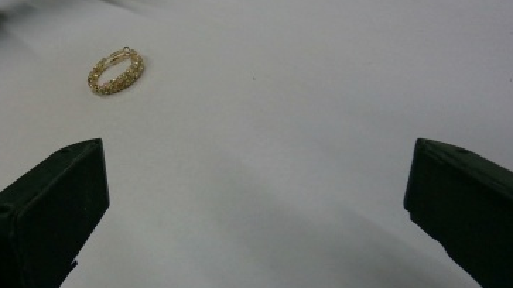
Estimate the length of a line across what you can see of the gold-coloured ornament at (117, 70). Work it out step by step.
Real size: about 4.2 cm
Edges: (91, 86), (140, 58)
Size in the image = sqrt((140 - 91)^2 + (86 - 58)^2) = 56 px
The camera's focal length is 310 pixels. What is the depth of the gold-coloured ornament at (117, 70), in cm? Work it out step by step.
Depth = focal length * real size / size in the image = 310 * 4.2 / 56 = 23.2 cm
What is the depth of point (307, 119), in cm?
16.5
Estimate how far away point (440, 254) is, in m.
0.110
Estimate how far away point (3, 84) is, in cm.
27.5
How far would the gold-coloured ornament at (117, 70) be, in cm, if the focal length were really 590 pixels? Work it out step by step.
Depth = focal length * real size / size in the image = 590 * 4.2 / 56 = 44.2 cm
